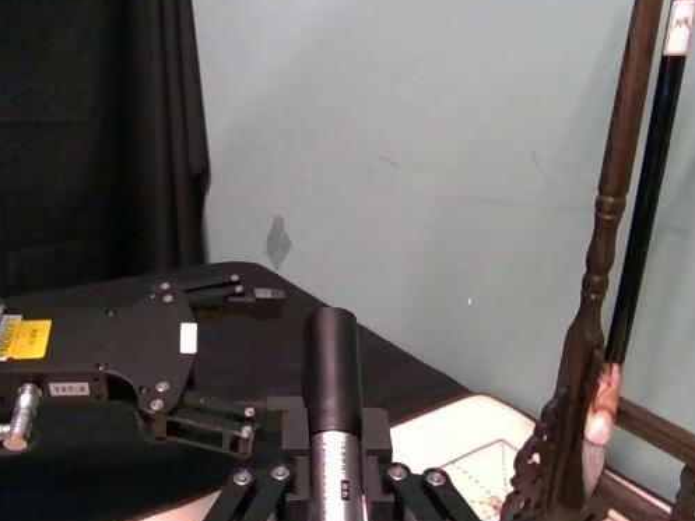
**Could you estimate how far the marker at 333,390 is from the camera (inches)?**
about 6.5 inches

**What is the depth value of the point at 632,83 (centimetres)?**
about 24.3 centimetres

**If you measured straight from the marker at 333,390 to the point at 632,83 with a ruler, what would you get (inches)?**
about 7.4 inches

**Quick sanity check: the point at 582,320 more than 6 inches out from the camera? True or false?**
true

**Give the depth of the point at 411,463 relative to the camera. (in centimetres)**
about 38.6 centimetres

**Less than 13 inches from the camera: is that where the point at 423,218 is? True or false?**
false

